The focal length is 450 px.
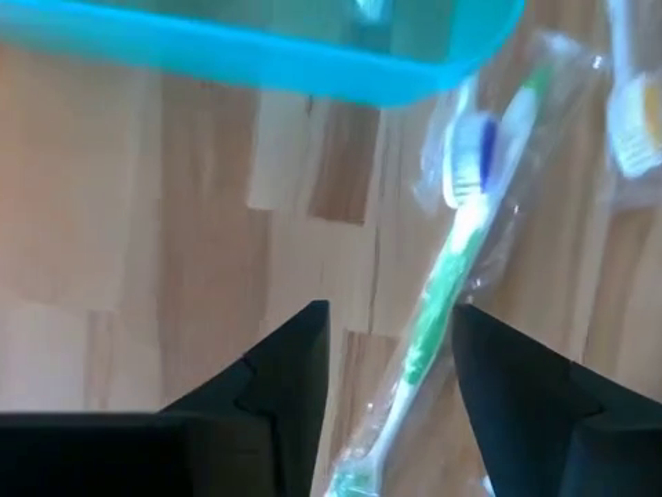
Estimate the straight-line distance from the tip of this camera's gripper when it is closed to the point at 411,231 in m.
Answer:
0.064

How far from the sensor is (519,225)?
16.1 centimetres

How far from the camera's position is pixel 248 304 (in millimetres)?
171

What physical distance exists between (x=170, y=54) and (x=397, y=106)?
0.078 metres

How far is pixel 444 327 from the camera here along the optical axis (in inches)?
6.53

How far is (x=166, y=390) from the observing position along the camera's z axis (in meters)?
0.176

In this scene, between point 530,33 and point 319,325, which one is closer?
point 319,325

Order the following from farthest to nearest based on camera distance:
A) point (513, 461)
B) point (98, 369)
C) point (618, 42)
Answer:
point (98, 369) → point (618, 42) → point (513, 461)

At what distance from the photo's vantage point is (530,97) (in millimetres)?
158

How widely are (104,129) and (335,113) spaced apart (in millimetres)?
88

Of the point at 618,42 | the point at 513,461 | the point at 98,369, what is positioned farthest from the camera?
the point at 98,369

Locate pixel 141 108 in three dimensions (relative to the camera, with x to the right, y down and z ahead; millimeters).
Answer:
(-71, -53, 170)

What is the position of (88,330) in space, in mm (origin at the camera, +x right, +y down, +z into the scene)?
(-94, 32, 177)

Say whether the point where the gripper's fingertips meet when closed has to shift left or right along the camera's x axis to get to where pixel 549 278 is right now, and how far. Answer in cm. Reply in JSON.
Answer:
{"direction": "right", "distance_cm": 6.6}

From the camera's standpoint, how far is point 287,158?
0.167 meters

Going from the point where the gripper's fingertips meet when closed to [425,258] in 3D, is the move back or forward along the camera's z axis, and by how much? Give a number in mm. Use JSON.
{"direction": "forward", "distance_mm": 56}

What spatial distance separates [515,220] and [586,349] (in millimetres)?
56

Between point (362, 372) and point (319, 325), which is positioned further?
point (362, 372)

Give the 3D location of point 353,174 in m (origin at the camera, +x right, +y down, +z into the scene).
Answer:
(0.009, -0.027, 0.165)

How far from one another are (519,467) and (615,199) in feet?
0.408

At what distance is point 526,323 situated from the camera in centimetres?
16.3

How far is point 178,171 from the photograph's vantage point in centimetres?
17.1

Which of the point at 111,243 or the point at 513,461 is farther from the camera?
the point at 111,243

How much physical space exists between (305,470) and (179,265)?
0.112 metres

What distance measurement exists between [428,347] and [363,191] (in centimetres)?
6.3

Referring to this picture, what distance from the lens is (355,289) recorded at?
168 mm

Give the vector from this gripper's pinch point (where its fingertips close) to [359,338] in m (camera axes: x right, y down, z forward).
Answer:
(-0.004, 0.014, 0.060)
